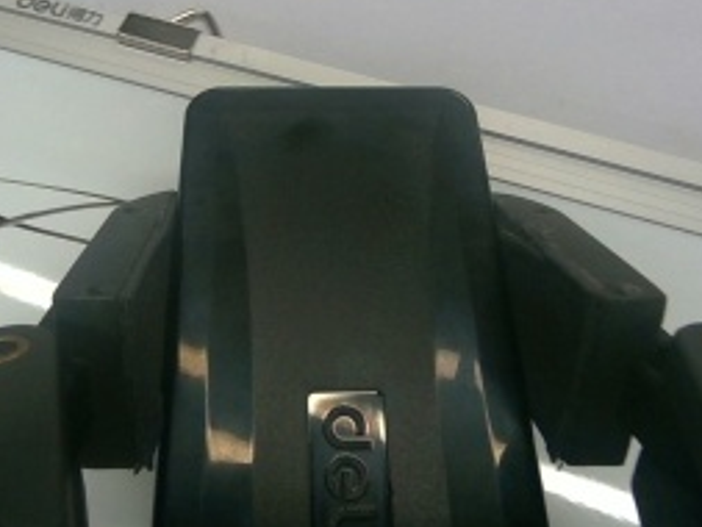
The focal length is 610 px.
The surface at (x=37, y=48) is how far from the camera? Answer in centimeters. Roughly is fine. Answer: 13 centimeters.
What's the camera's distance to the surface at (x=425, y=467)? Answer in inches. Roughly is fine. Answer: 3 inches.
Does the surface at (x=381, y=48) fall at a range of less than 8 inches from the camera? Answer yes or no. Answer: Yes.
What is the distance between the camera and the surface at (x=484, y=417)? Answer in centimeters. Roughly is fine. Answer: 8 centimeters.
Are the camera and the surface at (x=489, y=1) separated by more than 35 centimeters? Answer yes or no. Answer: No.
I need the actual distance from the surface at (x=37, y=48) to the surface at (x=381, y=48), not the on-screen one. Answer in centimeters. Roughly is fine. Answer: 9 centimeters.
